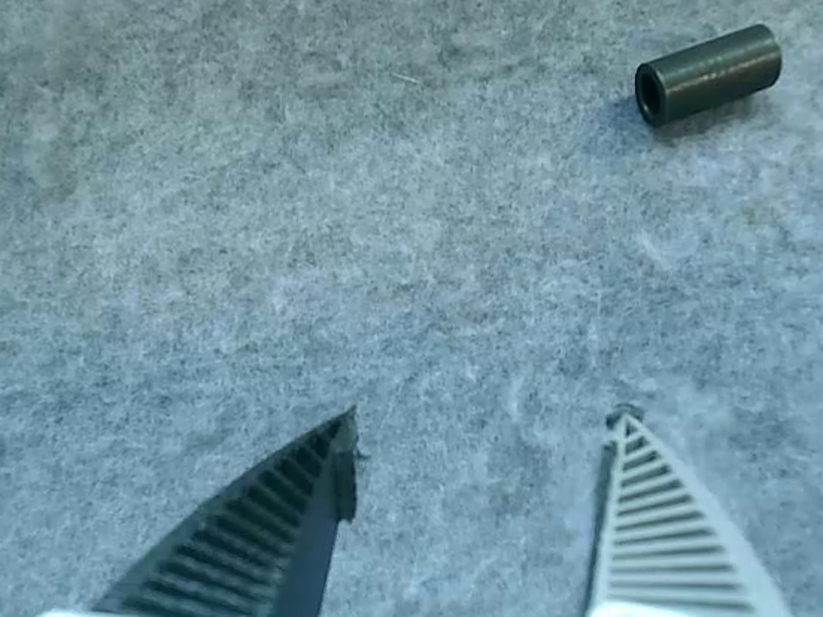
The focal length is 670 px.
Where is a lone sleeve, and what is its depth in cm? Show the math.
Position in the image: (707, 73)
Edge pixels: (698, 45), (719, 104)
Size in pixels = √((719 - 698)² + (104 - 45)²) = 63 px
True size ≈ 1.7 cm
Distance = focal length × true size / size in pixels = 670 × 1.7 / 63 = 18.1 cm
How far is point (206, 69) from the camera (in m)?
0.217
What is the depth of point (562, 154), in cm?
19.8
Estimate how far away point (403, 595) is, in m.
0.178
